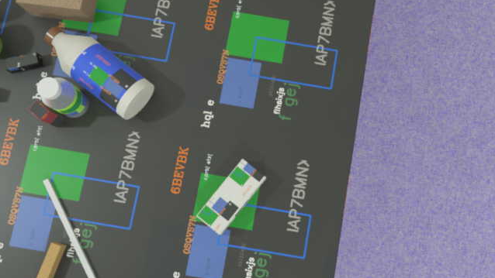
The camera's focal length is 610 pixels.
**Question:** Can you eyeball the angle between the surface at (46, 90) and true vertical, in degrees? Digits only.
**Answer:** 90

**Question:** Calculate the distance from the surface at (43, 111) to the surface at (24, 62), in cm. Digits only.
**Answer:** 11

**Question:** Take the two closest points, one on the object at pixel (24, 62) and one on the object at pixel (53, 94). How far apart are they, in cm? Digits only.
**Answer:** 6

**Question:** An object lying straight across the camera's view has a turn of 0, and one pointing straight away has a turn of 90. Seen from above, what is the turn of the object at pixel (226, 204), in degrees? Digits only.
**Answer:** 51

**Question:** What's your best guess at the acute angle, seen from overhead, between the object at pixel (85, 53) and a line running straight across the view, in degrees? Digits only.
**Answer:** 38

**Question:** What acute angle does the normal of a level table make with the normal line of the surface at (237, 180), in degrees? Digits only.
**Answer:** 0

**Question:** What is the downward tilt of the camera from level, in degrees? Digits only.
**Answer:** 81

